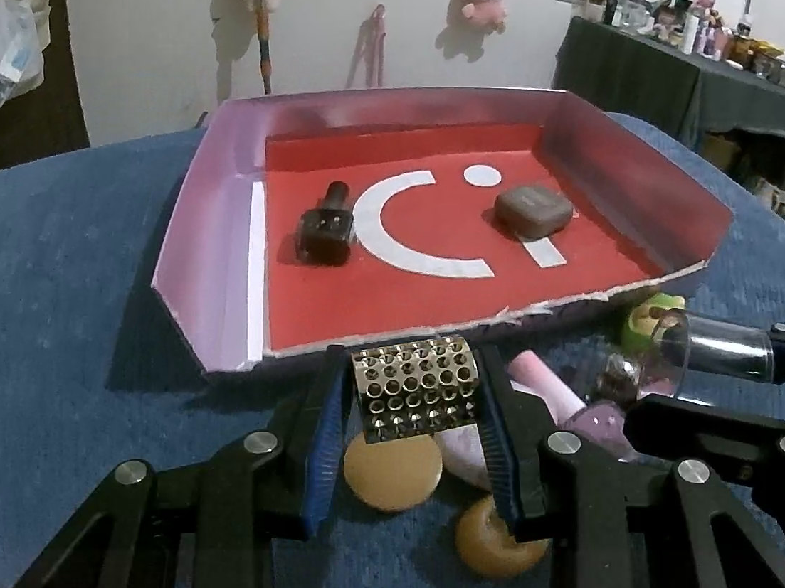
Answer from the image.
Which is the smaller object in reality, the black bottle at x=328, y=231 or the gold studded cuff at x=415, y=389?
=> The gold studded cuff.
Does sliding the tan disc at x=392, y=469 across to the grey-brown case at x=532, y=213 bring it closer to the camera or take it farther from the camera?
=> Farther.
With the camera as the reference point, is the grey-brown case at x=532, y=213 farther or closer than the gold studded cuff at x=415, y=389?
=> Farther.
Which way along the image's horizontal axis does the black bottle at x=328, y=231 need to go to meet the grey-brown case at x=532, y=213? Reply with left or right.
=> Right.
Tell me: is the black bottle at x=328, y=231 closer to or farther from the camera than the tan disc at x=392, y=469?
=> Farther.
